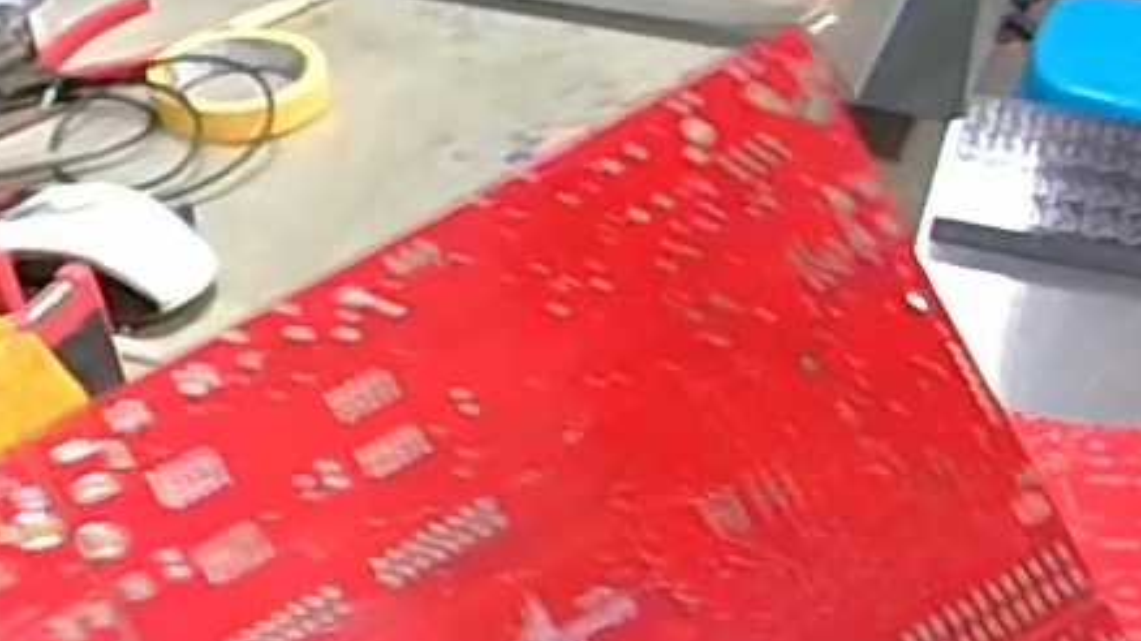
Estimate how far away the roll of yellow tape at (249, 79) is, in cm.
83.8
